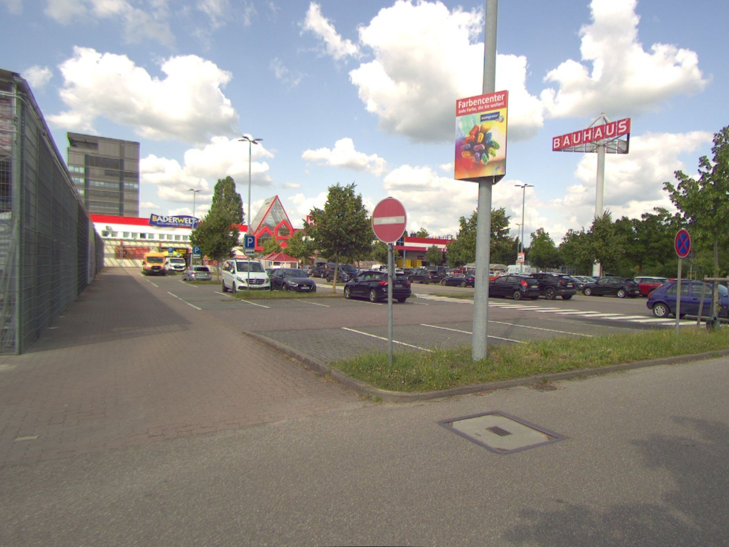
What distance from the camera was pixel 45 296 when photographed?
11.0 m

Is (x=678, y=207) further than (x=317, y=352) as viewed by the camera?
Yes

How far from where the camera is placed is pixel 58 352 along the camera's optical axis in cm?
737

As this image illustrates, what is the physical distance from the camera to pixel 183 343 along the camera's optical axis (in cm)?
848

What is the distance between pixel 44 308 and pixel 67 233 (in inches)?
272

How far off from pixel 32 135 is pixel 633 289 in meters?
34.3

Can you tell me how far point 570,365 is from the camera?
6.70m

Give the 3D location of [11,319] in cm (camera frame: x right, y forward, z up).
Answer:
(-575, 746, -72)

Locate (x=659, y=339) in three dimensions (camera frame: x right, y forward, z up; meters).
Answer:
(5.80, 8.65, -1.24)

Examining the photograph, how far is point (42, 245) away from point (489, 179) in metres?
9.95

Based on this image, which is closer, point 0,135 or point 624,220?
point 0,135

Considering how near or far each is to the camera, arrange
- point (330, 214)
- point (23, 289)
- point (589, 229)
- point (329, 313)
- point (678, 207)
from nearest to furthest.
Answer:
point (23, 289) < point (678, 207) < point (329, 313) < point (330, 214) < point (589, 229)

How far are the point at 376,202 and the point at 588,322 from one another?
9.86m

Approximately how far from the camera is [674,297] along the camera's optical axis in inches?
640

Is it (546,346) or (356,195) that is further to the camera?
(356,195)

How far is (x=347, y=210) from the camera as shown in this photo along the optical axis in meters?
23.5

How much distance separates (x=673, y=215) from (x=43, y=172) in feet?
49.9

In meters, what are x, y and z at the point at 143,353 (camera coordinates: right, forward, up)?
(-3.67, 7.53, -1.27)

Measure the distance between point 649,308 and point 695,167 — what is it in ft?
25.0

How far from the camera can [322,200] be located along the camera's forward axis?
25.7m

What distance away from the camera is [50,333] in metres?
9.34

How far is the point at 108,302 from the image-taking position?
654 inches

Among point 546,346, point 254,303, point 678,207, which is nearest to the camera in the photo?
point 546,346
